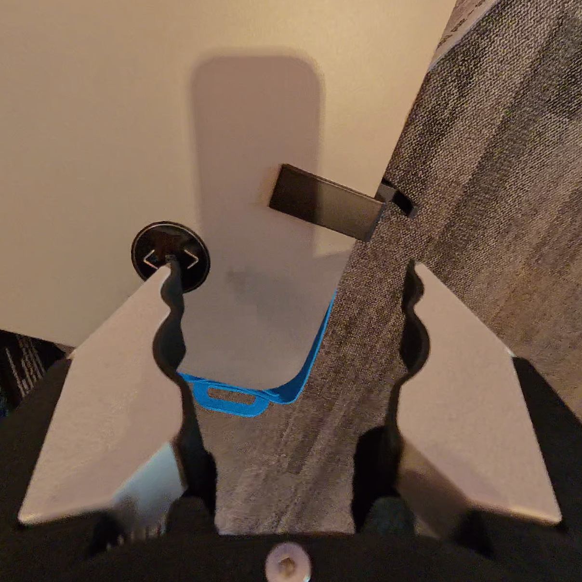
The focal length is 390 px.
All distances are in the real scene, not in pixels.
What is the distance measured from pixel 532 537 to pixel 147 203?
0.153 metres

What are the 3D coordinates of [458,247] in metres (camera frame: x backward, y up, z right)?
(-1.015, 0.111, 0.441)

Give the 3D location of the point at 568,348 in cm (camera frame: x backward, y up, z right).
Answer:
(-115.8, -17.5, 83.7)

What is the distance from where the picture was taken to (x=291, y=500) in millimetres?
1506

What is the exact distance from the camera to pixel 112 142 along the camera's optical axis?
0.144 m

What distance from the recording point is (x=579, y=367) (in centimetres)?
118.9

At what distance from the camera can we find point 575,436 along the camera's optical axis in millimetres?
70

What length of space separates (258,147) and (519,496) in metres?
0.131

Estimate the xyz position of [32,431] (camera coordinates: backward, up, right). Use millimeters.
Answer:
(-71, -26, -47)

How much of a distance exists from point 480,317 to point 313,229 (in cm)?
109.6

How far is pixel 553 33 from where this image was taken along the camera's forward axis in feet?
2.631

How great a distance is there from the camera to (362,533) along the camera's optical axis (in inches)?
2.09

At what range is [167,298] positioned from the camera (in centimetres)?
11.2

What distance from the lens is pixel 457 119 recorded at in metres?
0.877

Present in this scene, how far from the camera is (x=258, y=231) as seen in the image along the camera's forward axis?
0.162 m
